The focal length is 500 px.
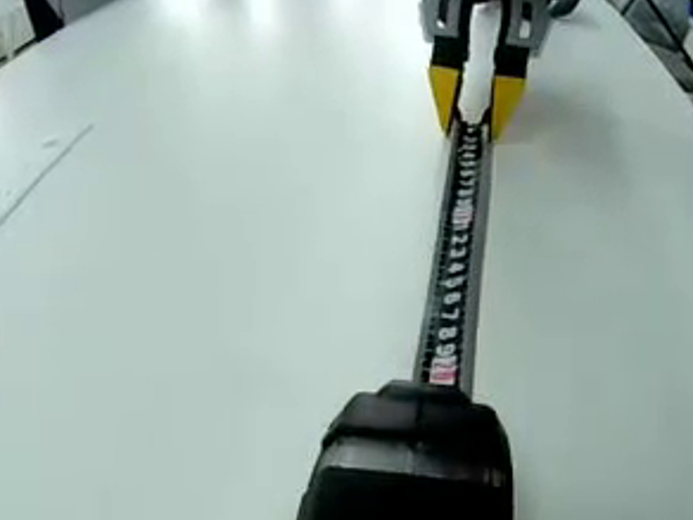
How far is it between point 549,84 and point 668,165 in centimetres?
14.9

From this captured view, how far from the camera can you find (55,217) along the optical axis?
339 mm

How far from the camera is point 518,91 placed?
31.4cm

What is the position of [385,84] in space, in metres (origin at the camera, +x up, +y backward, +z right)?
(0.160, -0.435, 0.031)

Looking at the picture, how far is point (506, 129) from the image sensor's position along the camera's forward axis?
0.36 m

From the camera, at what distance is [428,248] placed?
0.26m

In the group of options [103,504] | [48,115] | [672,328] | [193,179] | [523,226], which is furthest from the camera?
[48,115]

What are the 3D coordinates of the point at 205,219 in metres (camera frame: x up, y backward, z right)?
(0.028, -0.303, -0.087)

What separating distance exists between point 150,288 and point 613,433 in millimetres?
242

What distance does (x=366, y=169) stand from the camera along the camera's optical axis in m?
0.33

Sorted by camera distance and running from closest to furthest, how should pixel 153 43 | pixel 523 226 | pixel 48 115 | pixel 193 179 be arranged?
pixel 523 226 < pixel 193 179 < pixel 48 115 < pixel 153 43

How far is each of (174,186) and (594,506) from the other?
1.043ft

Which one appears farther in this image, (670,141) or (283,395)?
(670,141)

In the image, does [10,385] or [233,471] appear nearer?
[233,471]

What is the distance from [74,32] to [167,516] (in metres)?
1.15

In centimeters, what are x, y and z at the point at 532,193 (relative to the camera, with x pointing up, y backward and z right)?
(4.5, -29.8, 11.4)

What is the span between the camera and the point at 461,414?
9.5cm

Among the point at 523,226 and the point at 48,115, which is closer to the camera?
the point at 523,226

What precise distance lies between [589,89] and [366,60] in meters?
0.22

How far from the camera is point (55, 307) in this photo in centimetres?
26.5

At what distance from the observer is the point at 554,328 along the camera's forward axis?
0.22 m

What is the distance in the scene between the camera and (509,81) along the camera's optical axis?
31.2 cm

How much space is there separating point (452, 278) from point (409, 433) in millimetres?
149
